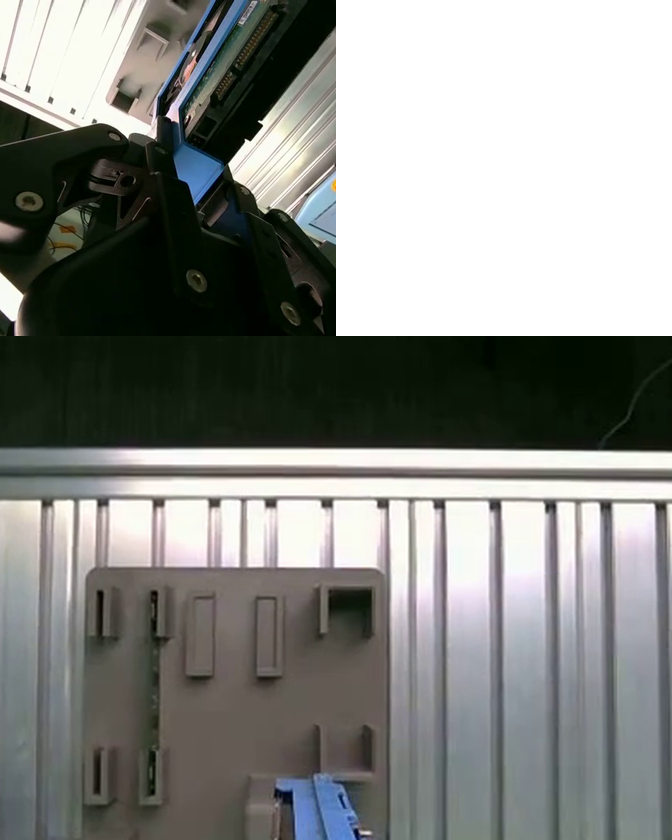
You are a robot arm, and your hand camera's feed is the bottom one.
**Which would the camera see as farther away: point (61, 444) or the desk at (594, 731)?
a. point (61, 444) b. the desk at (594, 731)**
a

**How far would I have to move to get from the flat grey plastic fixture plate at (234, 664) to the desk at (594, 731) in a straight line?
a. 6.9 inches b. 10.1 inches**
b

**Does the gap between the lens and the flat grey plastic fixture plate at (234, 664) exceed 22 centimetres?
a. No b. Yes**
b

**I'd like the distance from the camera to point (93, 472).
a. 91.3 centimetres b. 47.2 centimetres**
b

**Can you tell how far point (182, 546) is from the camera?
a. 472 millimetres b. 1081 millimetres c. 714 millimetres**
a

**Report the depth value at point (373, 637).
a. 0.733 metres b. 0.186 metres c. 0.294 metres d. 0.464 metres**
d

